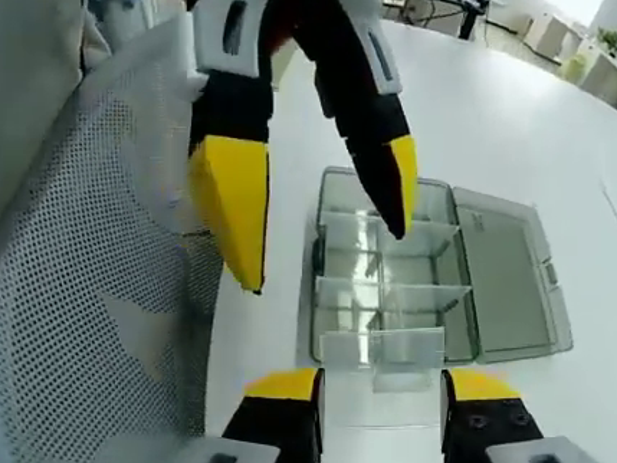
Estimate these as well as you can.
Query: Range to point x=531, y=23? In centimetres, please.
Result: It's 280.1 centimetres away.
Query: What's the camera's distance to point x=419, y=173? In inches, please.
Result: 12.9 inches or so.
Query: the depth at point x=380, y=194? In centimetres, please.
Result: Roughly 14.8 centimetres from the viewpoint.
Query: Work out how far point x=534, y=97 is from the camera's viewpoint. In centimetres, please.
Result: Roughly 49.4 centimetres.
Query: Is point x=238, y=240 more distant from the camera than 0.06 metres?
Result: yep
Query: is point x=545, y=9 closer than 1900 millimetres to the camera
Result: nope
